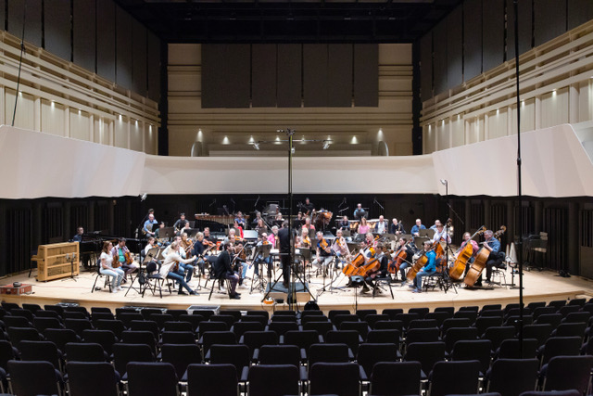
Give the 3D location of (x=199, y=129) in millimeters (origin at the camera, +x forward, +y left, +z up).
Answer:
(27516, 5404, 3827)

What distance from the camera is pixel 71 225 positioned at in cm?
1873

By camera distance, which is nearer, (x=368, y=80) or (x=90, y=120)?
(x=90, y=120)

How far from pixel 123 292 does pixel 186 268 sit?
1684mm

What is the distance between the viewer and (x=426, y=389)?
5500 mm

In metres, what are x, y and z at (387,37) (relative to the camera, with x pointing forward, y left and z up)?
(26.72, -4.95, 8.69)

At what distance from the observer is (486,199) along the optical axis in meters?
19.3

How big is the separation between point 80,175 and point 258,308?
9056 mm

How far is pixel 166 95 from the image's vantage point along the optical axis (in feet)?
89.6

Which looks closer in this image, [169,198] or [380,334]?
[380,334]

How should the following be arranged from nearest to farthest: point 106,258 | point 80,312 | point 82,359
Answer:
1. point 82,359
2. point 80,312
3. point 106,258

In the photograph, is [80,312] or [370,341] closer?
[370,341]

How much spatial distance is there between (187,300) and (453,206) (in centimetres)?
1566

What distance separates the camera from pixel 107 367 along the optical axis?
14.8ft

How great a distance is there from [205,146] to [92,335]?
21821 mm

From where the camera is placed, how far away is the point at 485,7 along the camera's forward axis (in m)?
19.8

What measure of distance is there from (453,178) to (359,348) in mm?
15478

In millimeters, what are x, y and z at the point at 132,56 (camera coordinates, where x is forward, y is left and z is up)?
(23172, 7730, 6663)

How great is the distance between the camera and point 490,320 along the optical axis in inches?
290

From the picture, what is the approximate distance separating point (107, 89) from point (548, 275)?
1828 cm

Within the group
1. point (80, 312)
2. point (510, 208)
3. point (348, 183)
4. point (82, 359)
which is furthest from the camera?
point (348, 183)

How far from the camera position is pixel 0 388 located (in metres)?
5.03

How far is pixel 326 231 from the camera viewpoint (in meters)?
21.1
